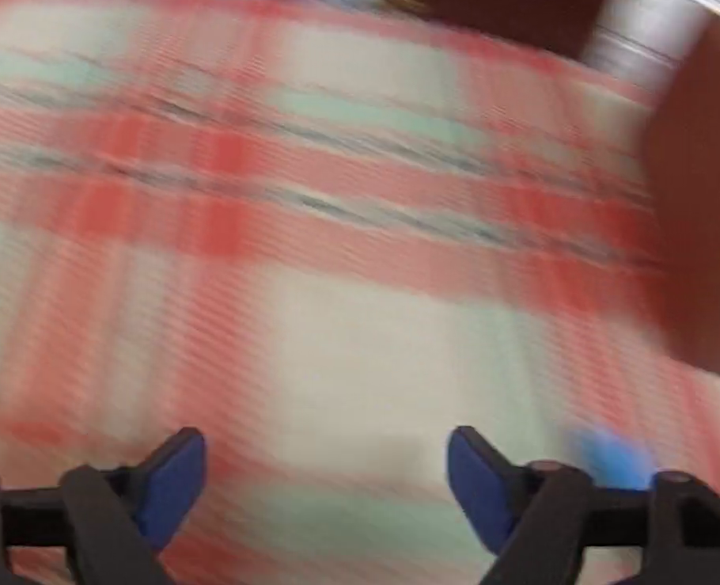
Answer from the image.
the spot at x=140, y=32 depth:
31.9cm.
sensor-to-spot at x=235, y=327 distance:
20.5cm.
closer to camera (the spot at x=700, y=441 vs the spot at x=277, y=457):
The spot at x=277, y=457.
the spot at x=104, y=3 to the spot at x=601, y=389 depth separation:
10.7cm.
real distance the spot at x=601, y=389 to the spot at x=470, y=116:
18.4cm.
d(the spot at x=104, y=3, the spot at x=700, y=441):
43.2cm.
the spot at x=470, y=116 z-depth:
33.9cm.
